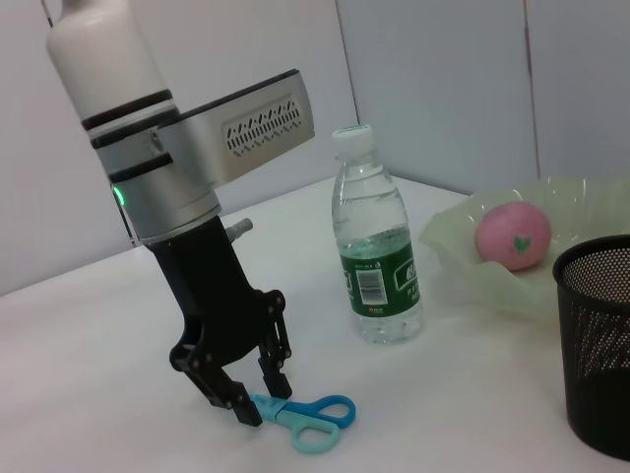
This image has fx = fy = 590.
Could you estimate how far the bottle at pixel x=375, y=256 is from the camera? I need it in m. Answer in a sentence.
It's roughly 0.462 meters from the lens.
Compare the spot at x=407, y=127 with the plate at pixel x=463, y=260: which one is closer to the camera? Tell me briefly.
the plate at pixel x=463, y=260
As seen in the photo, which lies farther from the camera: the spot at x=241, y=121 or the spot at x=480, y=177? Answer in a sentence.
My answer is the spot at x=480, y=177.
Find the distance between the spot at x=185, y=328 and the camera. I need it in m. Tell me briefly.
0.383 meters or so.
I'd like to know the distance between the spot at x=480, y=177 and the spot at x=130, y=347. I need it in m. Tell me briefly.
Best guess: 0.465 meters.
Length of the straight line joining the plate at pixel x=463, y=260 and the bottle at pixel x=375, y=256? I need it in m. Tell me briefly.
Best guess: 0.118 meters.
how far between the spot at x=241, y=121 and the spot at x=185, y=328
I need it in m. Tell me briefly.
Straight line: 0.140 meters.
